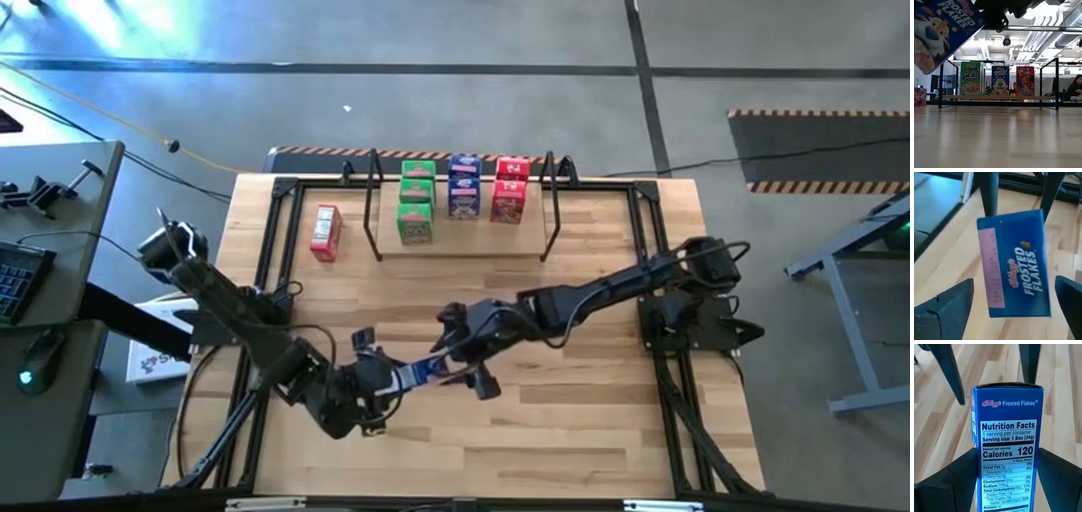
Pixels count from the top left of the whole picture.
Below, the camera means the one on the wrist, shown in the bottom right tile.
Question: How should the TCP move vertically in its camera image, up or down, to point straight at the box at (1006, 444)?
Answer: Up

Question: side-to-side offset of the box at (1006, 444) from fingertips
Answer: Left by 0.3 cm

